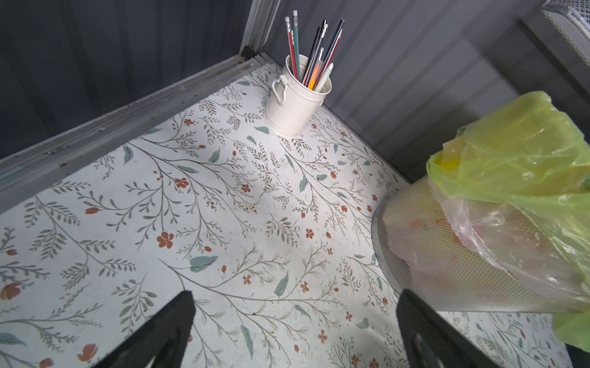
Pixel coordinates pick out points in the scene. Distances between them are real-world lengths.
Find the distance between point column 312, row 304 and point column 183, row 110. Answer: 13.8 inches.
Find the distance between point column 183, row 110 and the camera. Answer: 13.5 inches.
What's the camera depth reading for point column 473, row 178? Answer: 9.3 inches.
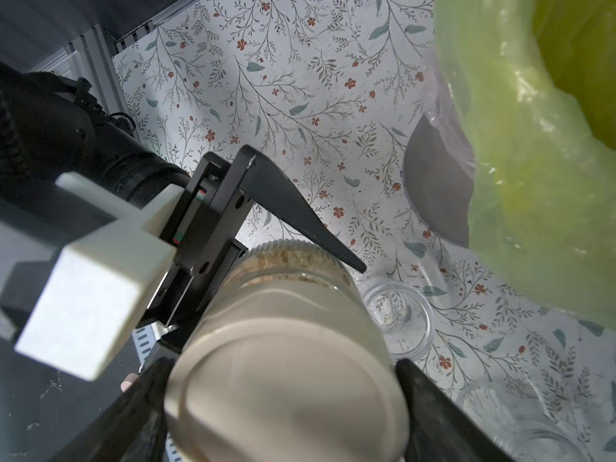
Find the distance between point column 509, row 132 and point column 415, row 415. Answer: 5.1 inches.
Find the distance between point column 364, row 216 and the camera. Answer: 16.0 inches.
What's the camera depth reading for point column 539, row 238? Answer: 6.1 inches.
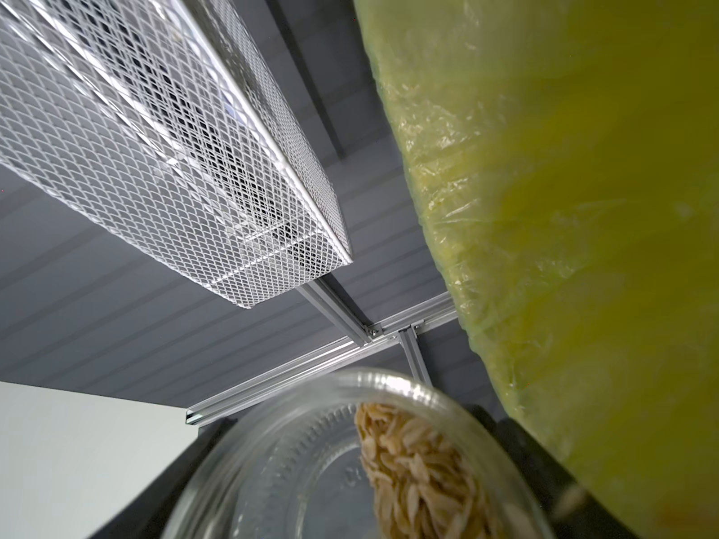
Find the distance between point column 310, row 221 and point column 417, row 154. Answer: 3.3 inches.
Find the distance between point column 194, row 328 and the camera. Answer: 19.7 inches.
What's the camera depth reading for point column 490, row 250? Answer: 6.4 inches.
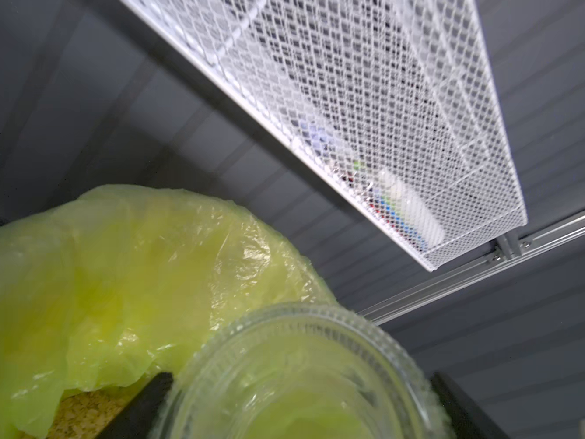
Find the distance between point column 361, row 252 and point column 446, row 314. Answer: 12.1 inches.
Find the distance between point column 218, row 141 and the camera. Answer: 12.6 inches.
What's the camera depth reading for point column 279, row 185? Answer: 15.1 inches.
